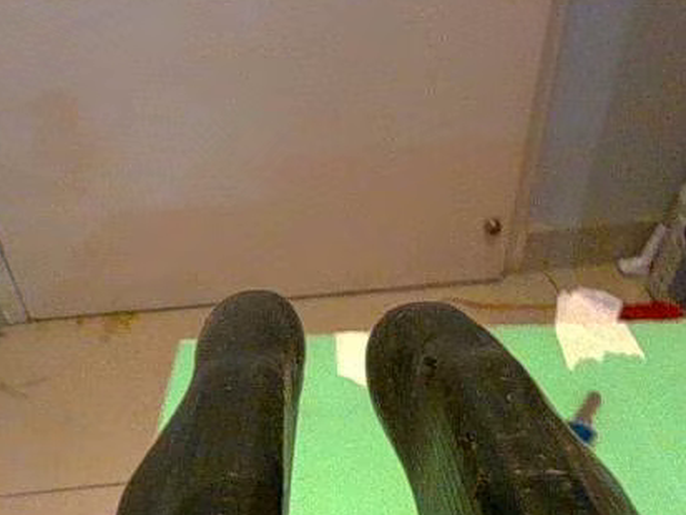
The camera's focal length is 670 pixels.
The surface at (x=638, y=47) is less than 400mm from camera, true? no
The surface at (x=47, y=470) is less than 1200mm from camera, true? yes
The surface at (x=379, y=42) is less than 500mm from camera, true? no
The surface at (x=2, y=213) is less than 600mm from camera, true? no
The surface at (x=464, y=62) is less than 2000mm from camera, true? yes
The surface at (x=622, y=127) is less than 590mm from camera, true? no
